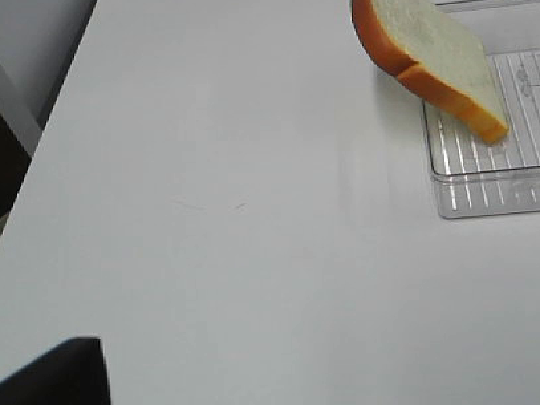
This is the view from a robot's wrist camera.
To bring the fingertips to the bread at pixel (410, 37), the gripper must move 4.4 cm to the right, 2.2 cm up and 35.2 cm forward.
